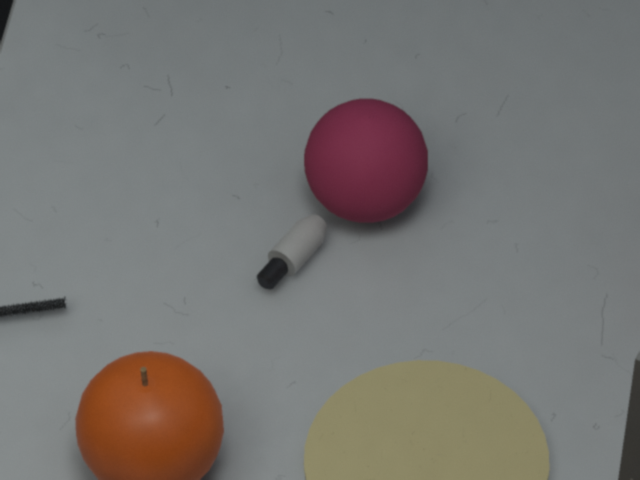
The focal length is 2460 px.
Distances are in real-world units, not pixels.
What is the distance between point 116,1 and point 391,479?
32.1 cm

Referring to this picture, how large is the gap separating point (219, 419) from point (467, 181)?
199mm

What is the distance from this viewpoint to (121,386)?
1.005m

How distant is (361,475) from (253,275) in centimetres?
12.2

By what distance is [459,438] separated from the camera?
41.30 inches

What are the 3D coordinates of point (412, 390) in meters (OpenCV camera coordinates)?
(0.040, 0.065, 1.066)

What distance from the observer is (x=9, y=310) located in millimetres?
1090

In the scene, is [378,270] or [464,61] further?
[464,61]

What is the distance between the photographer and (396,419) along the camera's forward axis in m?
1.056

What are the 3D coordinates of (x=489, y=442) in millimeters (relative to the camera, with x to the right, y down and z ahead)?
(72, 86, 1048)

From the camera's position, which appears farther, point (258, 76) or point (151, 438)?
point (258, 76)

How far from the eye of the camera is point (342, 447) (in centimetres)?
104.7

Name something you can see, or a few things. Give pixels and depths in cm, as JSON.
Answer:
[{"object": "plug", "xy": [293, 250], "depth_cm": 110.4}]

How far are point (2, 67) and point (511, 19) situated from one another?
0.252 metres

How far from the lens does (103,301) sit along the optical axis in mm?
1105

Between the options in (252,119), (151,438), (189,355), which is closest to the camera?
(151,438)

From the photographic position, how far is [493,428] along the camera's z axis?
105.2 cm

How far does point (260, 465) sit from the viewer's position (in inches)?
41.19
